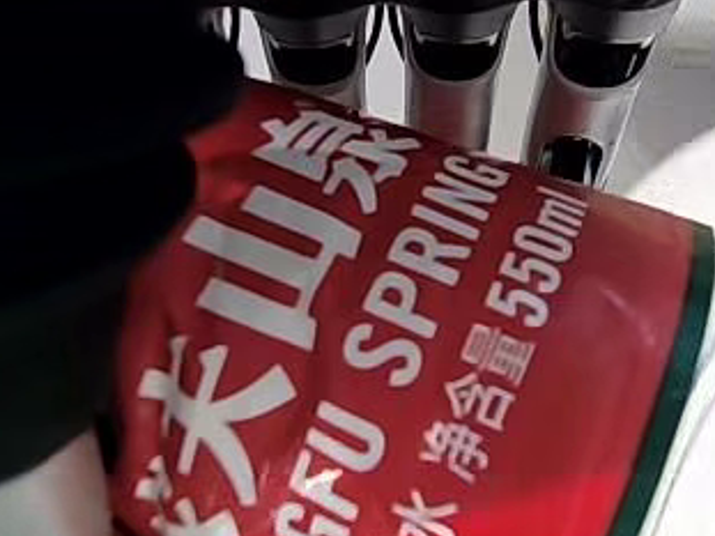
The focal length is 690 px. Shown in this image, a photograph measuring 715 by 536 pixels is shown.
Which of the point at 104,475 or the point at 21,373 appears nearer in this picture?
the point at 21,373

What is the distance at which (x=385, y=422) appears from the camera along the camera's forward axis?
0.251ft

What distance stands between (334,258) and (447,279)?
0.014 meters

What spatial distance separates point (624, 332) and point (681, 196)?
1.213 ft

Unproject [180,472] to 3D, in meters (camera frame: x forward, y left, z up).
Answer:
(0.082, 0.020, -0.023)

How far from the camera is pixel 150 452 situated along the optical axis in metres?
0.082

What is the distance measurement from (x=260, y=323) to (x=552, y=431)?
3.5cm

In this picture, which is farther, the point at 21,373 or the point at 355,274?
the point at 355,274

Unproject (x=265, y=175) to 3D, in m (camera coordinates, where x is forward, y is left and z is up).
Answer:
(0.088, 0.012, 0.012)

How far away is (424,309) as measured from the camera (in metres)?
0.080

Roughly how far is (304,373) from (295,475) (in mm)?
11

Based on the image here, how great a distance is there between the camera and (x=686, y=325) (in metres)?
0.078

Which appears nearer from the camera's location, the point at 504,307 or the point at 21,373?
the point at 21,373

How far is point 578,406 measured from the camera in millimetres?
76

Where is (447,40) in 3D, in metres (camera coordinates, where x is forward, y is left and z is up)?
(0.122, -0.016, 0.041)

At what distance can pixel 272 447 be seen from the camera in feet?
0.257

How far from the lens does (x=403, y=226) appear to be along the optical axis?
0.278 ft

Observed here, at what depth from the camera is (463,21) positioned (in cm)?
11.2

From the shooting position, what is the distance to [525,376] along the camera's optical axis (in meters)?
0.077
